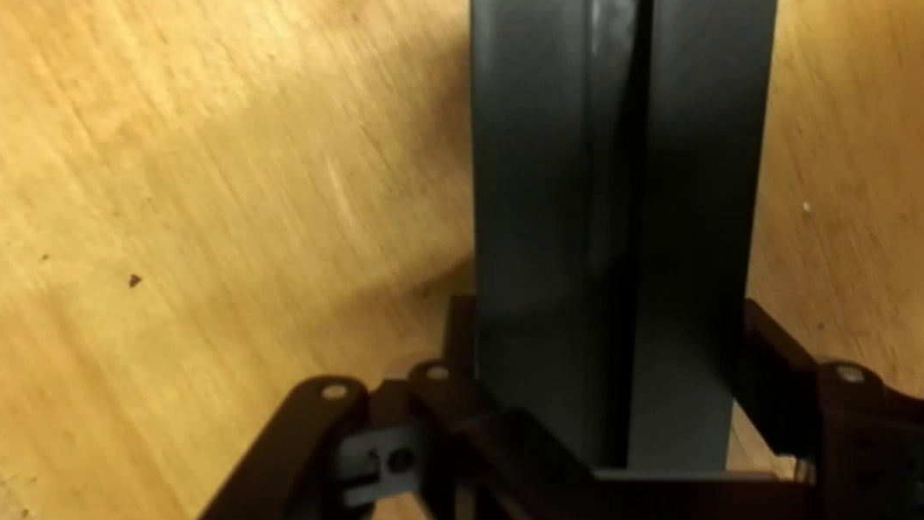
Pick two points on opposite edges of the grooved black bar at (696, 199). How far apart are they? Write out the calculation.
Real span ≈ 2.5 cm
Edge pixels: (641, 195), (753, 205)
Span in the image = sqrt((753 - 641)^2 + (205 - 195)^2) = 112 px
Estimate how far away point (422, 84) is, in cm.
20.6
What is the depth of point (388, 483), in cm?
11.5
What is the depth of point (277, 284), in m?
0.214
